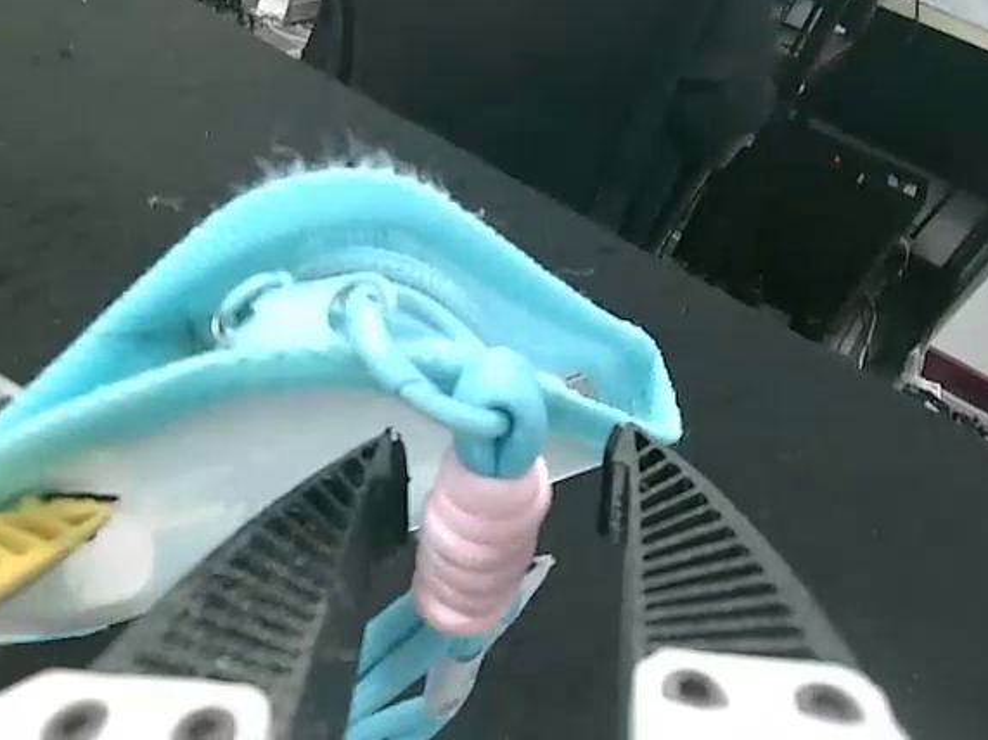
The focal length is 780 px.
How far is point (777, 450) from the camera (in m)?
0.376
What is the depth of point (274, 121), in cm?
47.8
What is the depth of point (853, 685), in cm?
8.2
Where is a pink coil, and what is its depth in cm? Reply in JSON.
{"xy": [480, 523], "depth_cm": 12.3}
